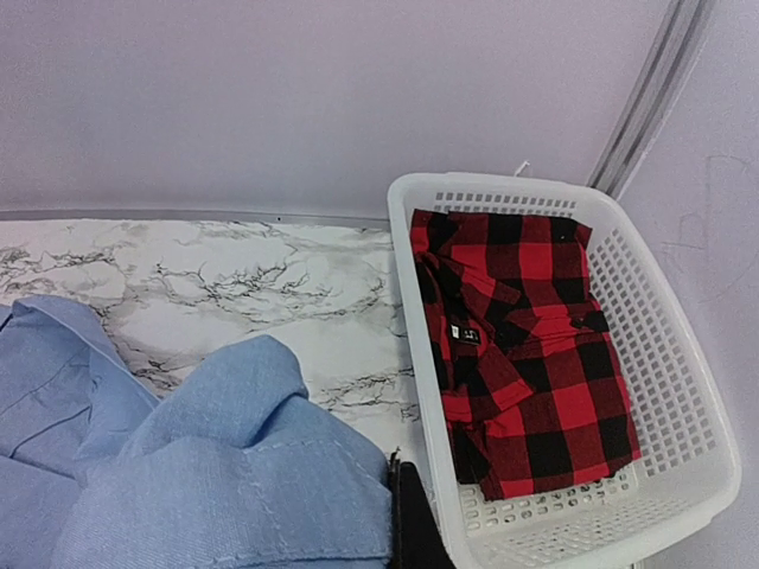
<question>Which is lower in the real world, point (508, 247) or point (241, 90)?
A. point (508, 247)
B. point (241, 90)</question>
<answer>A</answer>
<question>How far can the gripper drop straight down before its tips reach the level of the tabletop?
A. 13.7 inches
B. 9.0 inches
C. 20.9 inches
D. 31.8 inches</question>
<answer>B</answer>
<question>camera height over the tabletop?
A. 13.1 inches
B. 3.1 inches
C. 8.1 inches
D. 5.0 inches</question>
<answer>A</answer>
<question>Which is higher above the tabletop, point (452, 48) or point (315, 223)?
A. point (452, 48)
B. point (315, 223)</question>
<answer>A</answer>
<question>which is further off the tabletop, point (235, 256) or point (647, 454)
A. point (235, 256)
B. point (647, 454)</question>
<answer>B</answer>
